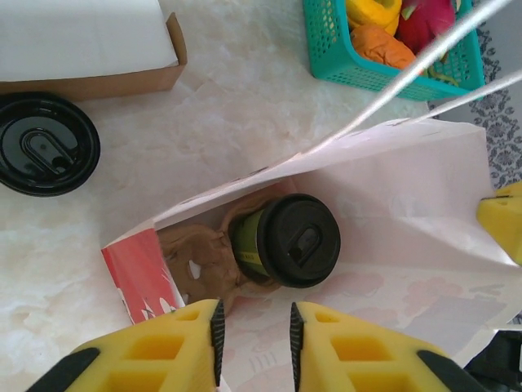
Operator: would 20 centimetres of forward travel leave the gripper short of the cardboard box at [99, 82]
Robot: yep
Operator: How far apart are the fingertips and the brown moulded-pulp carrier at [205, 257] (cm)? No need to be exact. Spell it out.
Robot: twenty-five centimetres
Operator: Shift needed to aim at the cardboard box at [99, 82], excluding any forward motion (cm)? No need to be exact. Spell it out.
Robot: fifteen centimetres to the left, four centimetres up
